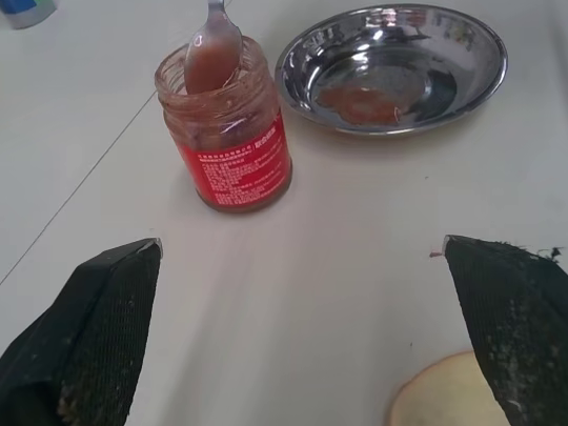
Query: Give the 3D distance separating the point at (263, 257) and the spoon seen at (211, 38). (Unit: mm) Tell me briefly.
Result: Around 110 mm.
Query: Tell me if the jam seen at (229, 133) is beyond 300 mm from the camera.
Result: nope
